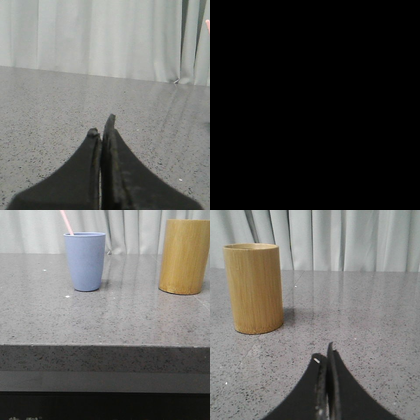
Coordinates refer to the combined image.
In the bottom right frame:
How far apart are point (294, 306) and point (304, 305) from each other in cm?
2.0

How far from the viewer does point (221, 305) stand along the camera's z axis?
0.466m

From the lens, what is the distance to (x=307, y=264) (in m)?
0.764

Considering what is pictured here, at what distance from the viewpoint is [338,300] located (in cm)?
48.7

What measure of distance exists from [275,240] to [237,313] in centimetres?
47.5

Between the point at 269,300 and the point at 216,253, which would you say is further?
the point at 216,253

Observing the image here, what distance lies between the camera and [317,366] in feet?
0.317

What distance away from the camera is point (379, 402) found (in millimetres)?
214

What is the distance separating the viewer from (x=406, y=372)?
25.4cm

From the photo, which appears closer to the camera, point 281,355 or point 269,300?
point 281,355

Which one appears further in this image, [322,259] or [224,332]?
[322,259]

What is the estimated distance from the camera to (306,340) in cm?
32.4

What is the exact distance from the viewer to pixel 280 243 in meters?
0.739

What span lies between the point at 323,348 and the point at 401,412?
0.430 feet

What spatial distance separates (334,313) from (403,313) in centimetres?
13.4

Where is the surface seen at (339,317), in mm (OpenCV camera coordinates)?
(45, 5, 400)

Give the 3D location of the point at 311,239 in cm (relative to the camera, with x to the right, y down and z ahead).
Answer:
(-1.2, -25.5, 72.6)
